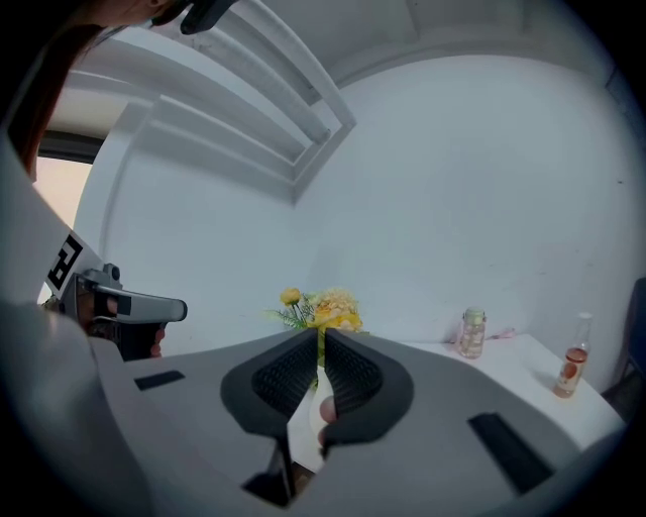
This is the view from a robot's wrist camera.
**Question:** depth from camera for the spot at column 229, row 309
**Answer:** 58.4 centimeters

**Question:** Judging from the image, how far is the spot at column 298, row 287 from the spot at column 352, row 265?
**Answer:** 39.3 centimeters

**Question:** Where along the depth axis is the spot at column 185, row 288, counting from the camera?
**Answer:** 44.9 centimeters

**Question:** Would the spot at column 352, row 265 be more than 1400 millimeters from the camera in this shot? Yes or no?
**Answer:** No

